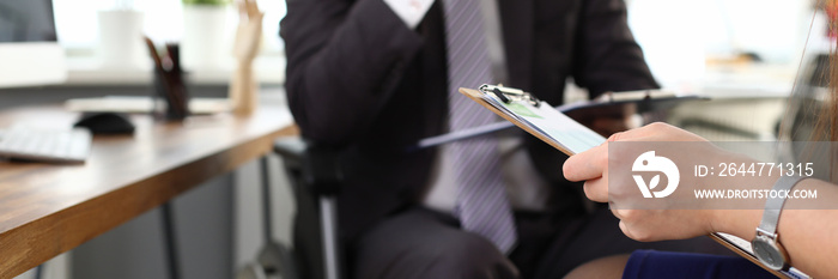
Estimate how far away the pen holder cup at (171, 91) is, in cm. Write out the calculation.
Edge pixels: (176, 68), (176, 120)
Physical span: about 12.2 cm
Apparent span = 120 - 68 = 52 px
Focal length: about 680 px
Depth = focal length * physical span / apparent span = 680 * 12.2 / 52 = 159.5 cm
